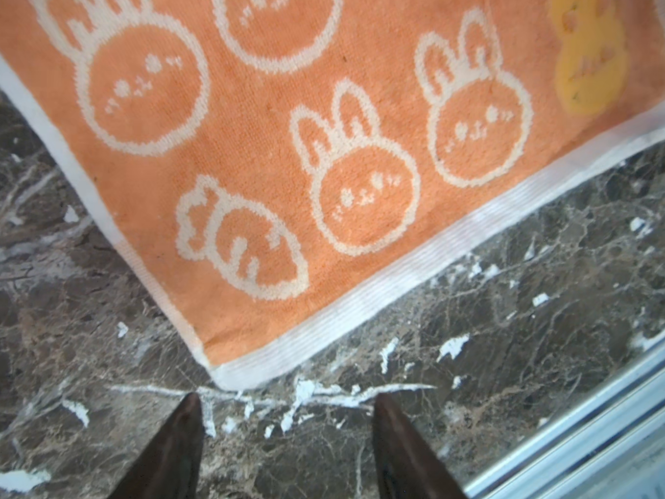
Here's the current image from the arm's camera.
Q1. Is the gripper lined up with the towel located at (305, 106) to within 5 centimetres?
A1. No

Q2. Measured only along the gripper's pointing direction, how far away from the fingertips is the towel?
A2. Approximately 8.0 centimetres

